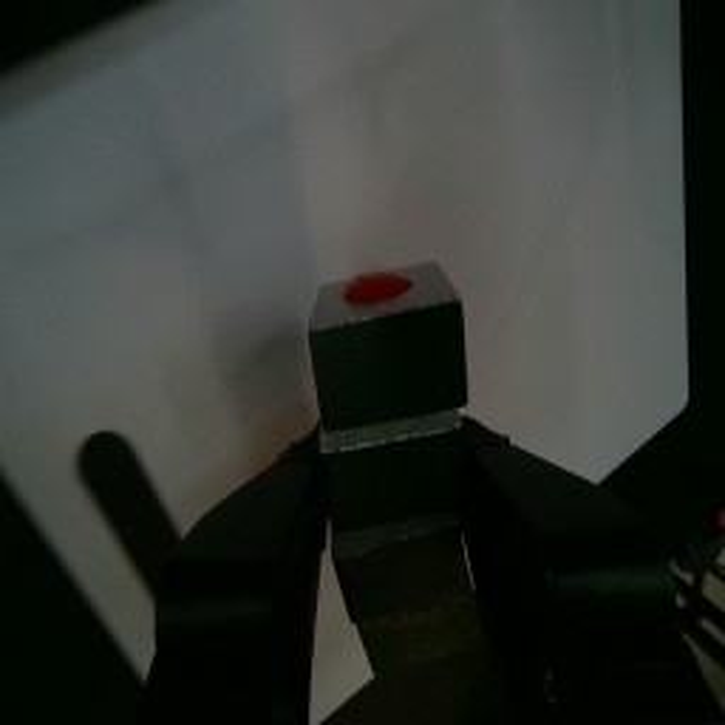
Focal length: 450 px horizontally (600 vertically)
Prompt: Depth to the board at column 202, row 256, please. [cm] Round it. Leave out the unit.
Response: 19

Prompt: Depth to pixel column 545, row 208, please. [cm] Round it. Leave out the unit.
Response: 25

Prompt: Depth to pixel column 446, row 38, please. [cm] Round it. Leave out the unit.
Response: 21

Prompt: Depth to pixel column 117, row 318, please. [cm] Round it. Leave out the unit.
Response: 19

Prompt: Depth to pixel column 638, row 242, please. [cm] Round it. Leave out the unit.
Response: 29

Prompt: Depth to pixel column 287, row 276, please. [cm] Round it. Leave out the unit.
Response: 21

